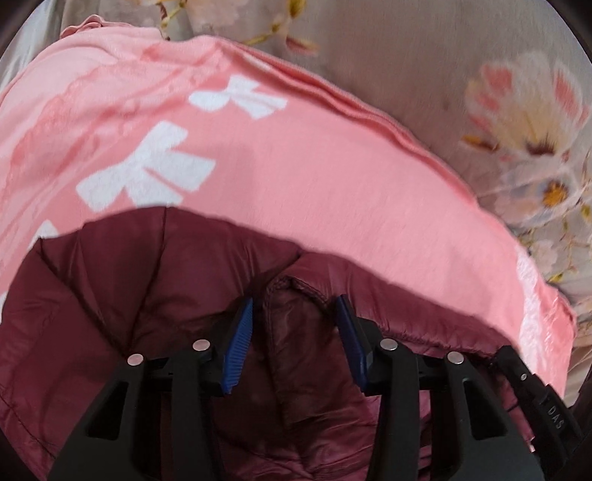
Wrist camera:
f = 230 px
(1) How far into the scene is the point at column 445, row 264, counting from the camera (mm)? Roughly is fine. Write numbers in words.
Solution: One hundred ninety-five millimetres.
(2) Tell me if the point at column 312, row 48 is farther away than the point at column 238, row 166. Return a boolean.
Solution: True
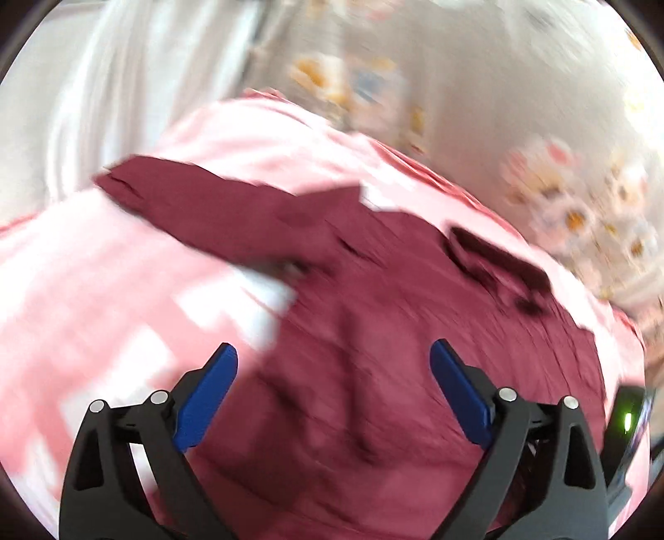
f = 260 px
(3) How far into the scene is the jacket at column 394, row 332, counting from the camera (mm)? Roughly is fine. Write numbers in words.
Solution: Two hundred sixteen millimetres.
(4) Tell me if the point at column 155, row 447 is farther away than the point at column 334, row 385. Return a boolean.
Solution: False
